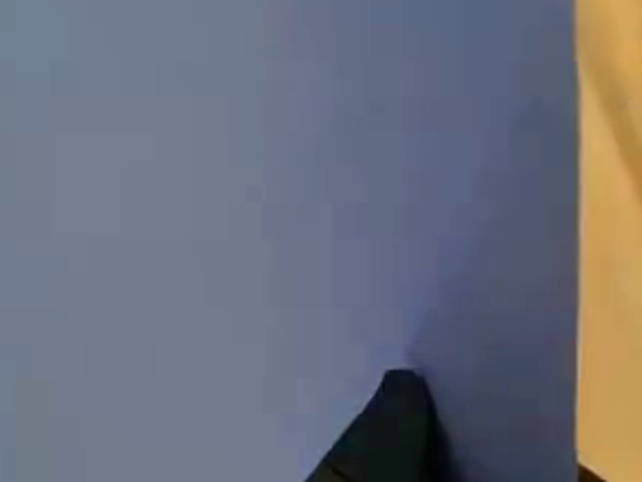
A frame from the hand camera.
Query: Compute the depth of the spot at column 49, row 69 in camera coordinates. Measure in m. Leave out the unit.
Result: 0.153
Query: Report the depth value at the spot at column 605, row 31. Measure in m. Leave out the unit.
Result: 0.150
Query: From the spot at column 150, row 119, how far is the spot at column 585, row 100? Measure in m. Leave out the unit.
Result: 0.091
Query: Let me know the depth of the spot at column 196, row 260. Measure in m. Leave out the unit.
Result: 0.146
